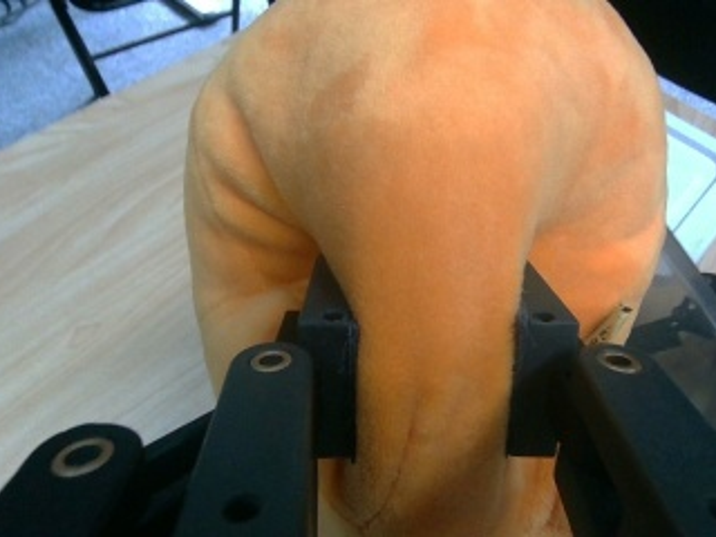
<question>For this image, determine the depth of the toy at (435, 211). (in inches)</question>
<answer>3.0 inches.</answer>
<question>The point at (296, 249) is it farther from camera than the point at (204, 513)? Return a boolean.</question>
<answer>True</answer>
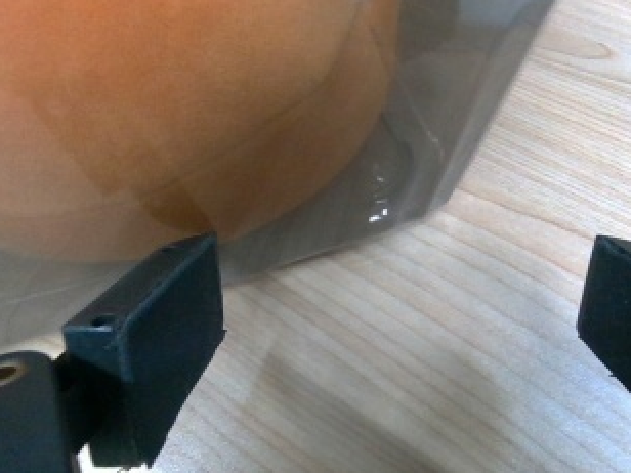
<question>For this image, determine the depth of the point at (334, 369). (in inches)</question>
<answer>4.8 inches.</answer>
<question>The point at (558, 185) is it farther from camera than the point at (269, 404)? Return a boolean.</question>
<answer>True</answer>
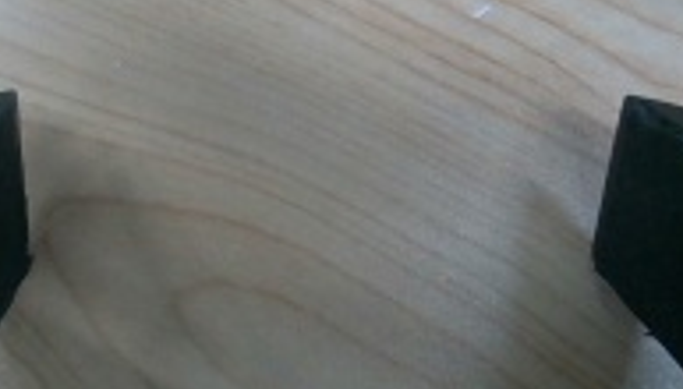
<question>For this image, determine the depth of the point at (143, 203). (in inches)</question>
<answer>4.1 inches.</answer>
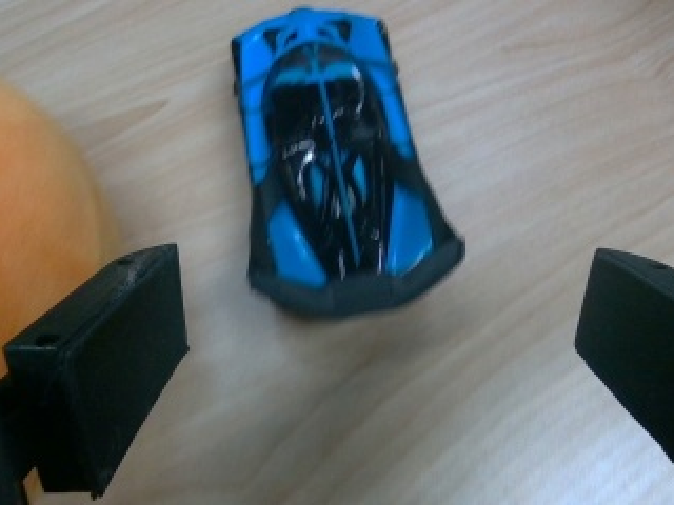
<question>For this image, determine the depth of the blue toy car at (335, 158). (in inches)</question>
<answer>6.4 inches.</answer>
